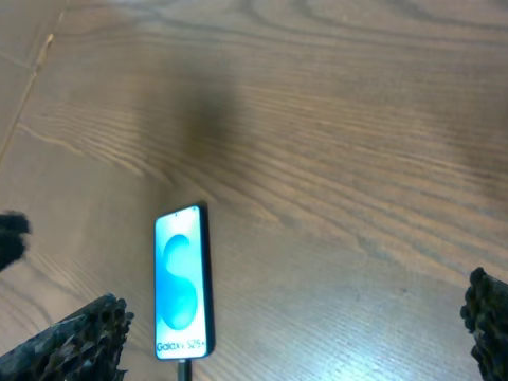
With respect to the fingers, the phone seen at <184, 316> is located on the left.
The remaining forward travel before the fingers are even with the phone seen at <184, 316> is 0.196 meters.
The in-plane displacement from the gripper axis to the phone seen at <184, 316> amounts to 0.102 meters to the left and 0.198 meters down.
